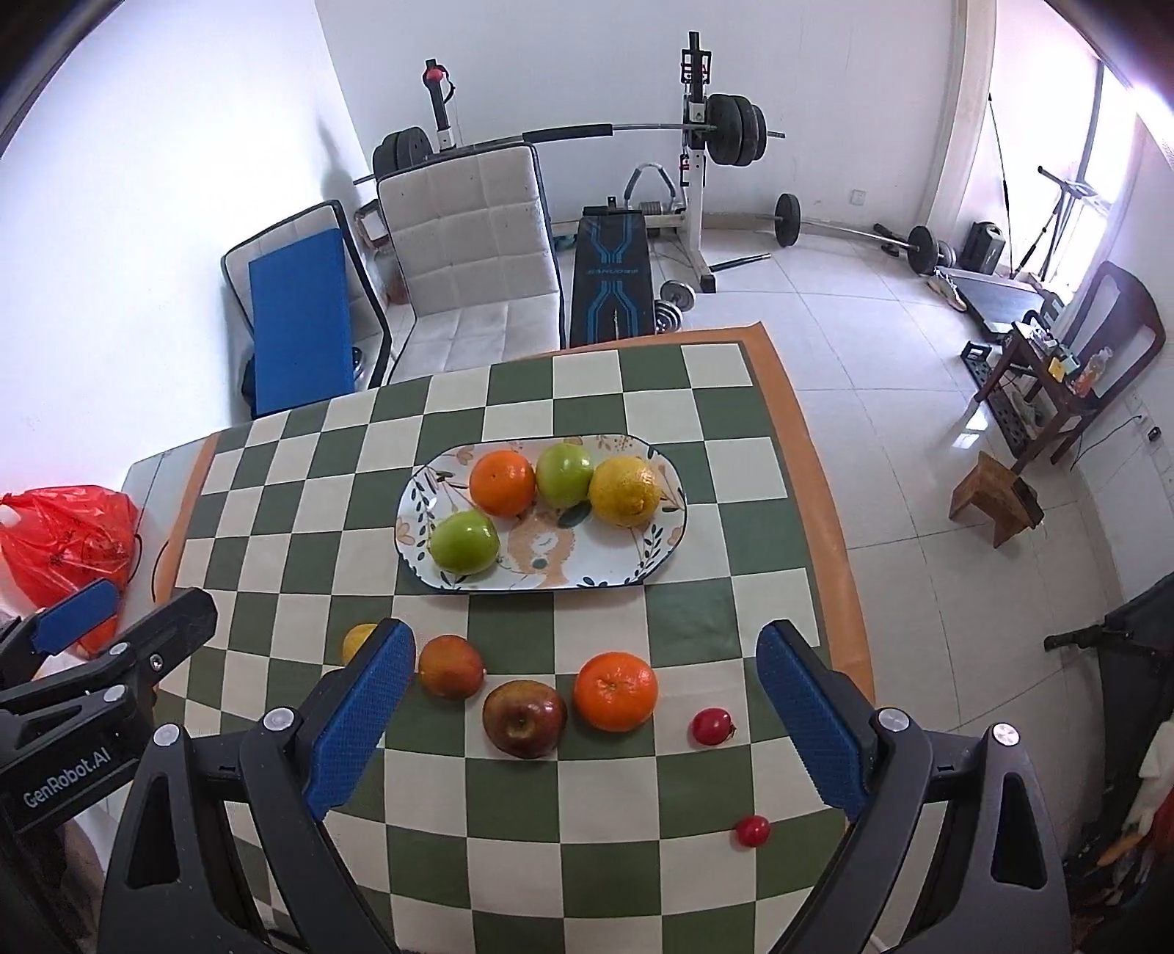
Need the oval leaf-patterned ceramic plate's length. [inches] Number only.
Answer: 10.7
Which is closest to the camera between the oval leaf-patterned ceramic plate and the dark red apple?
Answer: dark red apple
